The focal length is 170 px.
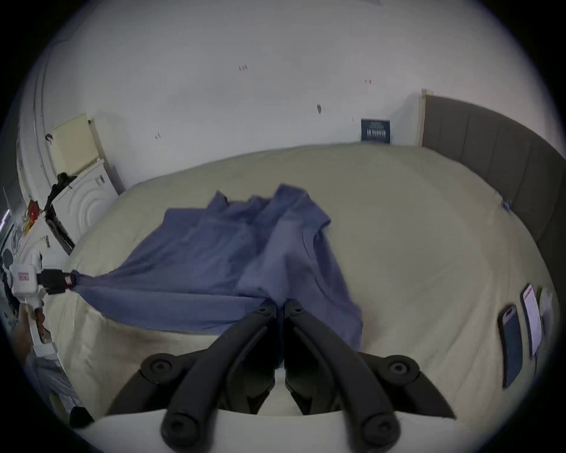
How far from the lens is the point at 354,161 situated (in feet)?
1.691

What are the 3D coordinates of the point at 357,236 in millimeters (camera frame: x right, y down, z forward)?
(123, 16, 261)

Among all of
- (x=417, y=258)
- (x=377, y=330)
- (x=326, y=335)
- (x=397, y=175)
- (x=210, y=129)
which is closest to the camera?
(x=326, y=335)

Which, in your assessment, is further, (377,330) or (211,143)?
(211,143)

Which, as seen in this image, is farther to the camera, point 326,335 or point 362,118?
point 362,118

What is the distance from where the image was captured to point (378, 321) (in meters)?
0.157

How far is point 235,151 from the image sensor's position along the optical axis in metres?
0.854

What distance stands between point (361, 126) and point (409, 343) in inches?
36.73

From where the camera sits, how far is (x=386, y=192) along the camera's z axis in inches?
13.53

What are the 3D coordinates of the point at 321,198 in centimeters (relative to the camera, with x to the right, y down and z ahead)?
(8.5, -6.2, 36.0)

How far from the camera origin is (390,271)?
0.202 metres

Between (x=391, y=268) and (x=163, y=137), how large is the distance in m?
1.235

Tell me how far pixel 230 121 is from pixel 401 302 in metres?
0.970

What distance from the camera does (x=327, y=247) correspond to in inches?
9.37

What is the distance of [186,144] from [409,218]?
3.604ft

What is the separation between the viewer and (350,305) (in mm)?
169

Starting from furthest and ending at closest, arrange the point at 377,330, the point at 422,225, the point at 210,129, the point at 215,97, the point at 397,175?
1. the point at 210,129
2. the point at 215,97
3. the point at 397,175
4. the point at 422,225
5. the point at 377,330

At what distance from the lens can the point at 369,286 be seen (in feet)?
0.631

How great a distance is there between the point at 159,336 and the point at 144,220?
17.27 inches

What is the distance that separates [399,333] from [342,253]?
0.452ft

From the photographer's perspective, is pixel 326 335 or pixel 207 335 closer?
pixel 326 335

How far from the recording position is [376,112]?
0.657 metres

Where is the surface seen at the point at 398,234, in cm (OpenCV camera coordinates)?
(19.8, 1.3, 24.5)
